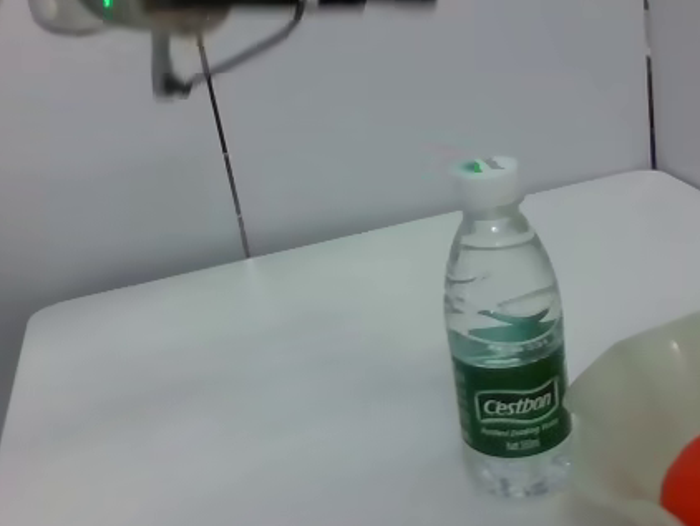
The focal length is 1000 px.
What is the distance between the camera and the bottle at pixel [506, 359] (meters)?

I'd estimate 0.498 meters.

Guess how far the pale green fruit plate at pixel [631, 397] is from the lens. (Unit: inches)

Somewhere near 21.1 inches.

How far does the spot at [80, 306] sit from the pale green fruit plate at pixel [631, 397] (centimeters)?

Best guess: 51.9 centimeters.

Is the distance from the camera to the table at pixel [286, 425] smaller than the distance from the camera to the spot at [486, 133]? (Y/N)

Y

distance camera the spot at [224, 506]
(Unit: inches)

Roughly 22.6 inches.

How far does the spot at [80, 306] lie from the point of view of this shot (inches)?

Roughly 34.8 inches.

